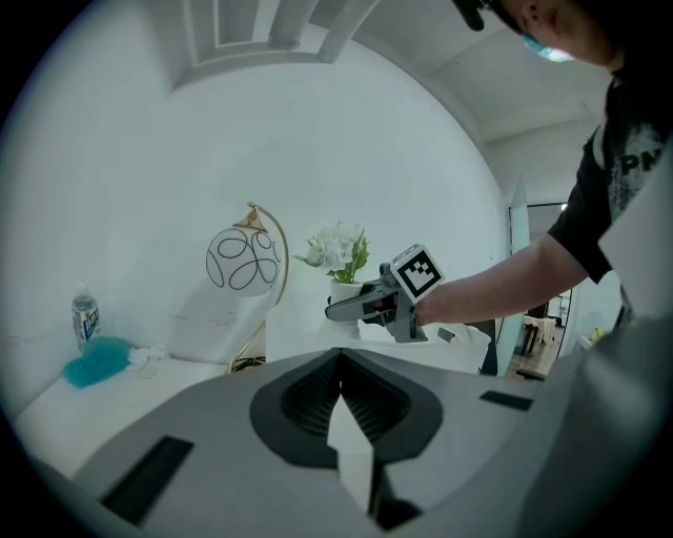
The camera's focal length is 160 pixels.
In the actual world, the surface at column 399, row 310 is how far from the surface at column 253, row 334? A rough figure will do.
Around 0.36 m
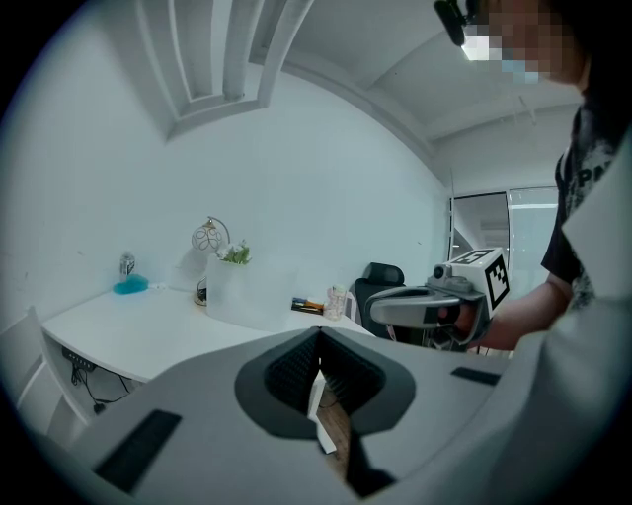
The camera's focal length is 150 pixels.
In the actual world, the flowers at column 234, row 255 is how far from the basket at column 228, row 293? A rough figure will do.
Around 0.17 m
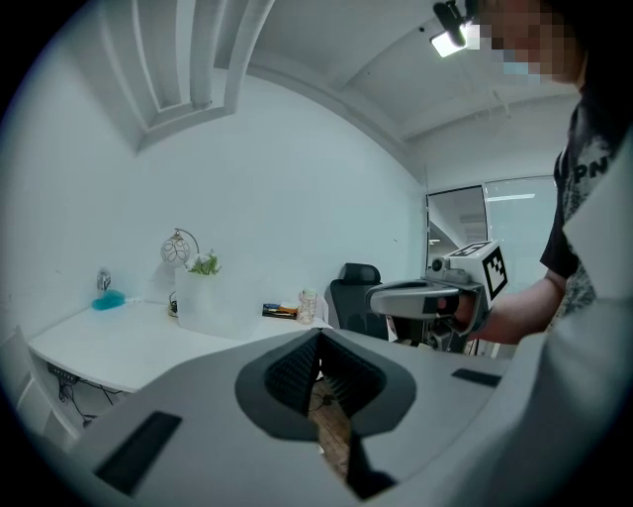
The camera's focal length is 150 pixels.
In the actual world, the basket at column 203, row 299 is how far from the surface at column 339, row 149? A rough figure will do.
Around 1.46 m
